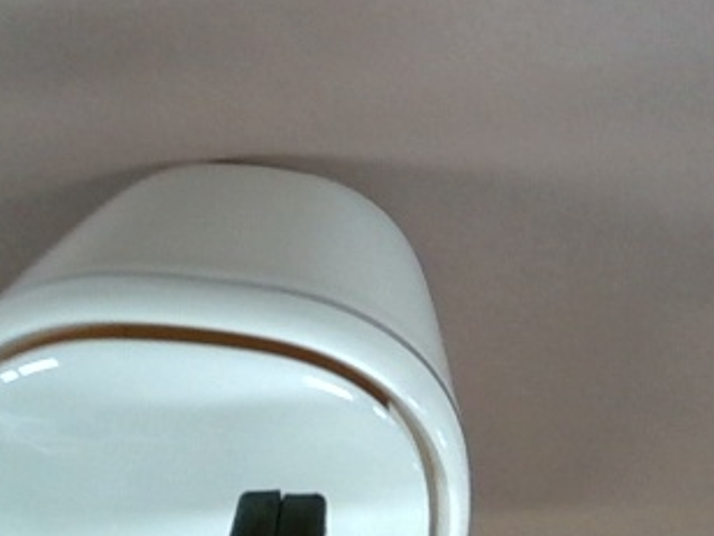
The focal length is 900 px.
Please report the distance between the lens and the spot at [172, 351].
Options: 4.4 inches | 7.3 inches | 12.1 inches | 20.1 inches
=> 7.3 inches
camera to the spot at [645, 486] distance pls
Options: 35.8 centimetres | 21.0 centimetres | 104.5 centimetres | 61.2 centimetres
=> 35.8 centimetres
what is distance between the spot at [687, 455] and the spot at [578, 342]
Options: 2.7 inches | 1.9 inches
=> 2.7 inches
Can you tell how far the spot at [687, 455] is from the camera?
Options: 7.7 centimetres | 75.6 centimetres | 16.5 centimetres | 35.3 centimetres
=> 35.3 centimetres
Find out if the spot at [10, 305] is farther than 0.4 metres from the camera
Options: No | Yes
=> No
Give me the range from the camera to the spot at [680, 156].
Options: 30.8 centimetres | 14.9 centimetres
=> 30.8 centimetres
